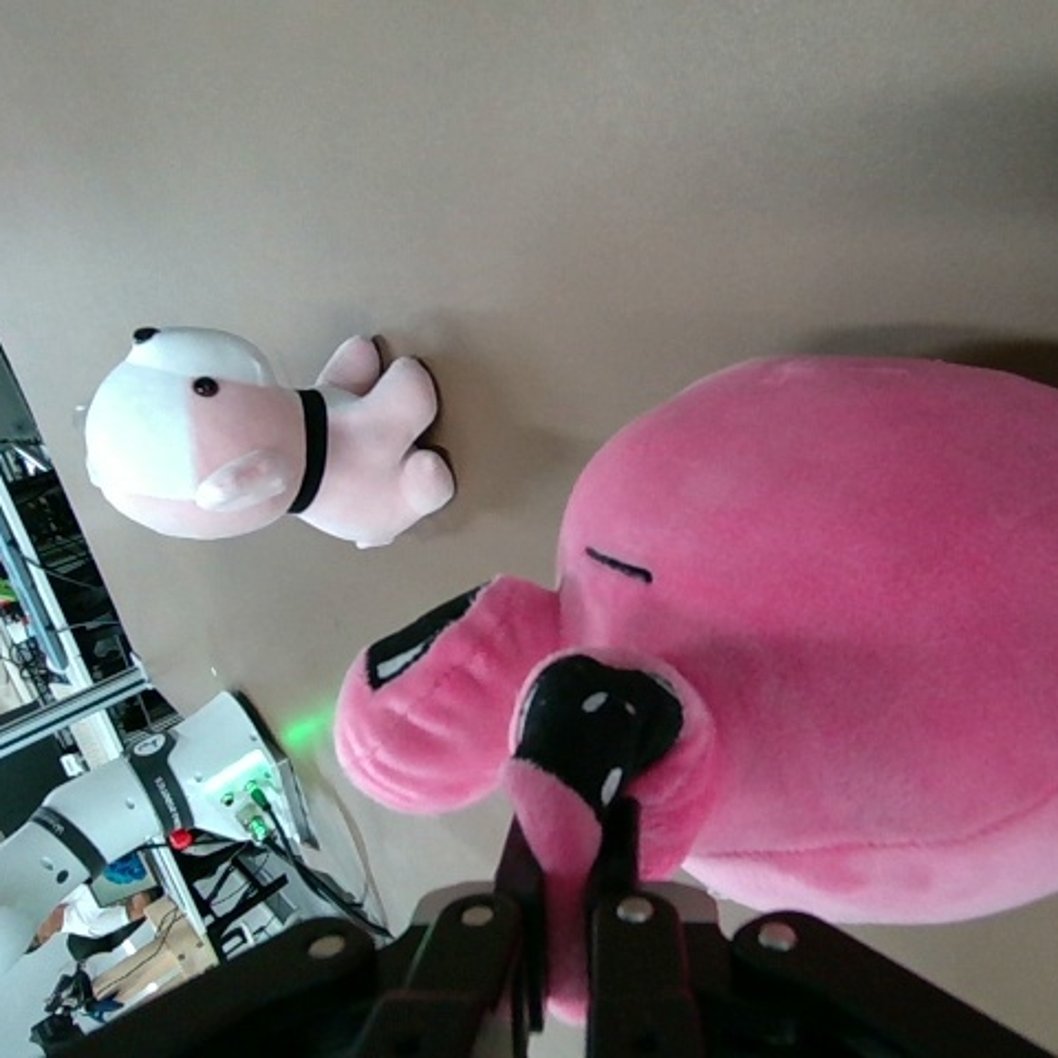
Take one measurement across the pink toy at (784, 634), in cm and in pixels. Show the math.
Real span ≈ 13.0 cm
Edges: (718, 375), (857, 920)
Span in pixels = sqrt((857 - 718)^2 + (920 - 375)^2) = 562 px
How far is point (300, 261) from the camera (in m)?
0.559
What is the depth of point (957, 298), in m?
0.267
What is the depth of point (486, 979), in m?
0.101
